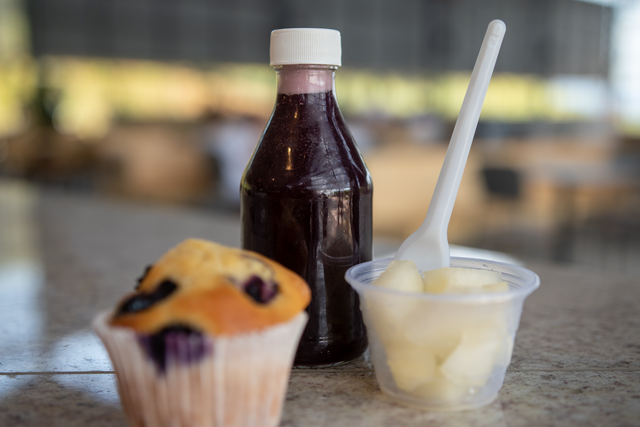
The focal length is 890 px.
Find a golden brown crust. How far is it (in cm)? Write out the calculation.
Location: (216, 291)
Endpoints: (123, 298), (308, 287)
Apparent size = sqrt((308 - 123)**2 + (298 - 287)**2) = 185 px
Physical size ~ 7.1 cm
Depth = focal length * physical size / apparent size = 890 * 7.1 / 185 = 34.2 cm
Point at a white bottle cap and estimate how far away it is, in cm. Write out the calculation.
Location: (306, 47)
Endpoints: (271, 46), (341, 47)
Apparent size = sqrt((341 - 271)**2 + (47 - 46)**2) = 70 px
Physical size ~ 3.2 cm
Depth = focal length * physical size / apparent size = 890 * 3.2 / 70 = 40.7 cm
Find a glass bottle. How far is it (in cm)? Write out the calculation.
Location: (312, 207)
Endpoints: (294, 64), (332, 363)
Apparent size = sqrt((332 - 294)**2 + (363 - 64)**2) = 301 px
Physical size ~ 14.2 cm
Depth = focal length * physical size / apparent size = 890 * 14.2 / 301 = 42.0 cm
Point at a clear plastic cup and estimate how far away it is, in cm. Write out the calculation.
Location: (441, 336)
Endpoints: (370, 338), (514, 334)
Apparent size = sqrt((514 - 370)**2 + (338 - 334)**2) = 144 px
Physical size ~ 5.9 cm
Depth = focal length * physical size / apparent size = 890 * 5.9 / 144 = 36.5 cm
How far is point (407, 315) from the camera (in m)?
0.358
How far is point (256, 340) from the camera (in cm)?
32.9
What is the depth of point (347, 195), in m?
0.412
